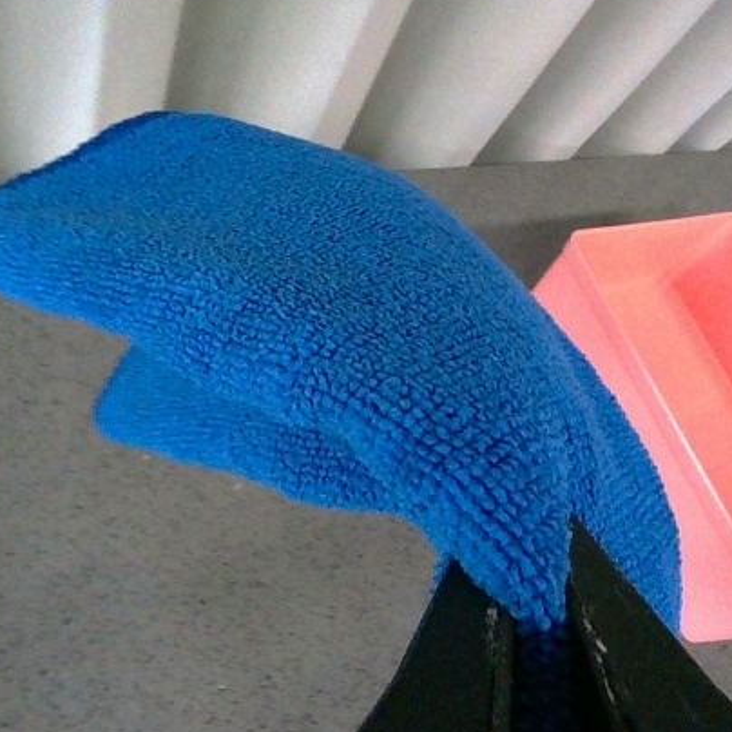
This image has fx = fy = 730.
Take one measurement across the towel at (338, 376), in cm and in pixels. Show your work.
Physical size: about 6.7 cm
Edges: (286, 492), (421, 193)
Apparent size = sqrt((421 - 286)^2 + (492 - 193)^2) = 328 px
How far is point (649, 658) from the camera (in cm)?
6.9
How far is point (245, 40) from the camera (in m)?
0.46
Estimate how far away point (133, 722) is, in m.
0.36
